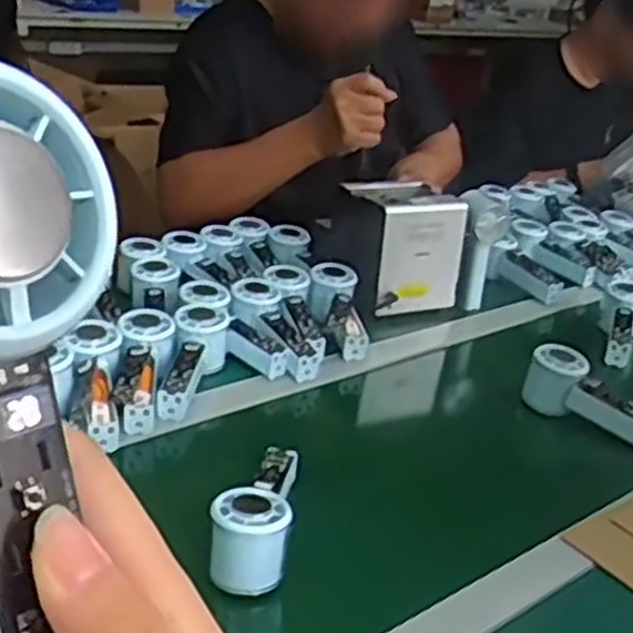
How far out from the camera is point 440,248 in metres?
1.065

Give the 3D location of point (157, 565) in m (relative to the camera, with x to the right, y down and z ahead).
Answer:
(-0.037, 0.059, 0.207)

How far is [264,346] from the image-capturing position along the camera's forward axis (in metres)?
0.908

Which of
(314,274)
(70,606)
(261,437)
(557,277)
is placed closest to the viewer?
(70,606)

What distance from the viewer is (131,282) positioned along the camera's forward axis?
1.009 meters

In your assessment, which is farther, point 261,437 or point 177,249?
point 177,249

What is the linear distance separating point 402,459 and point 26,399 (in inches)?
42.25

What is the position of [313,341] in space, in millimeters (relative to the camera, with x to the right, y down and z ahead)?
(-4, 27, 931)

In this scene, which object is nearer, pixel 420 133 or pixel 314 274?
pixel 314 274

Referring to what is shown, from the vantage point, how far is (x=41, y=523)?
18.2cm

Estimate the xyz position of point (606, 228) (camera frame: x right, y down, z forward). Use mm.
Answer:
(458, -138, 1373)

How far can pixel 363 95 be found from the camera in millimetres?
1077

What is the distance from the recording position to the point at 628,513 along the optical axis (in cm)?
89.9

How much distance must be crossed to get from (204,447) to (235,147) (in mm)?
471

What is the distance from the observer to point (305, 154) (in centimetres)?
115.0

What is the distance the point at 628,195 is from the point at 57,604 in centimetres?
146.7

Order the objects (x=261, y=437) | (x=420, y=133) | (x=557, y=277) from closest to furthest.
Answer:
(x=261, y=437)
(x=557, y=277)
(x=420, y=133)

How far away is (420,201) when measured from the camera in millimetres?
1056

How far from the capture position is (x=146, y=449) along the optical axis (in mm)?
807

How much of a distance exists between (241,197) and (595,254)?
52.6 cm

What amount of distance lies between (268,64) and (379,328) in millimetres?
444

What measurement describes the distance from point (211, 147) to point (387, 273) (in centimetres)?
38.3

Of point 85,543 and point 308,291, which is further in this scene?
point 308,291
